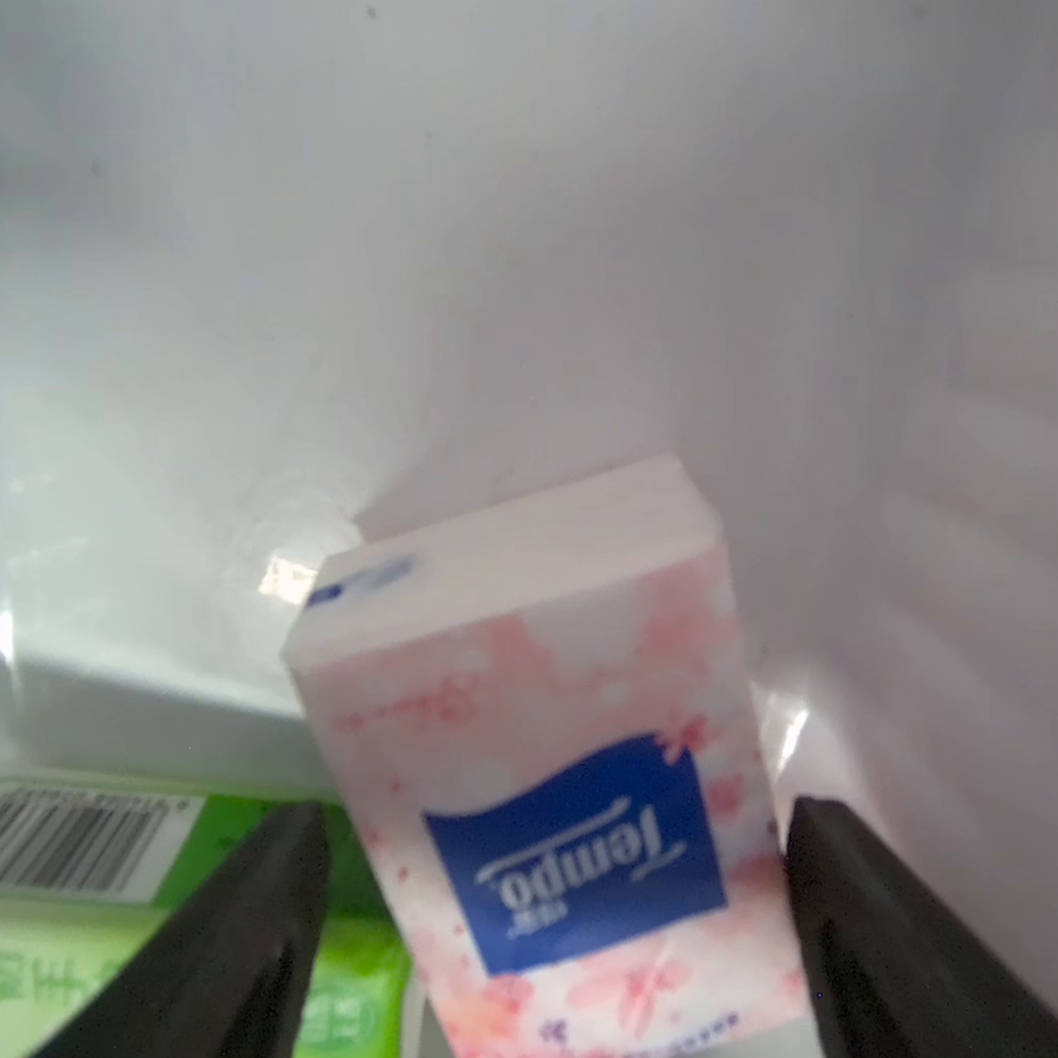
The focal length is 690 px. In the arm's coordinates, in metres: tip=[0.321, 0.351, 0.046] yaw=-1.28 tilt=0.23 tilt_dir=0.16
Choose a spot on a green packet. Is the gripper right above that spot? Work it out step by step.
Green packet: at (45, 942)
Spot straight below the gripper: (551, 851)
Error right in the image ≈ -0.067 m
Error up in the image ≈ -0.008 m
Image right, in the arm's axes = (cos(yaw), sin(yaw)) = (cos(-1.28), sin(-1.28)) = (0.287, -0.958)
Image up, in the arm's axes = (-sin(yaw), cos(yaw)) = (0.958, 0.287)
Move = error right · image right + error up · image up = -0.067 · (0.287, -0.958) + (-0.008) · (0.958, 0.287) = (-0.027, 0.062) m
Target = tip + move = (0.321, 0.351) + (-0.027, 0.062) = (0.294, 0.413) m
Length of the move = √((-0.027)² + 0.062²) = 0.068 m
Lined up (within 0.02 m)? 0.068 ≥ 0.02, so no
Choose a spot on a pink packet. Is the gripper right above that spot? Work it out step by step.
Pink packet: at (535, 674)
Spot straight below the gripper: (551, 851)
Error right in the image ≈ -0.003 m
Error up in the image ≈ 0.029 m
Image right, in the arm's axes = (cos(yaw), sin(yaw)) = (cos(-1.28), sin(-1.28)) = (0.287, -0.958)
Image up, in the arm's axes = (-sin(yaw), cos(yaw)) = (0.958, 0.287)
Move = error right · image right + error up · image up = -0.003 · (0.287, -0.958) + 0.029 · (0.958, 0.287) = (0.027, 0.011) m
Target = tip + move = (0.321, 0.351) + (0.027, 0.011) = (0.348, 0.362) m
Length of the move = √(0.027² + 0.011²) = 0.029 m
Lined up (within 0.02 m)? 0.029 ≥ 0.02, so no
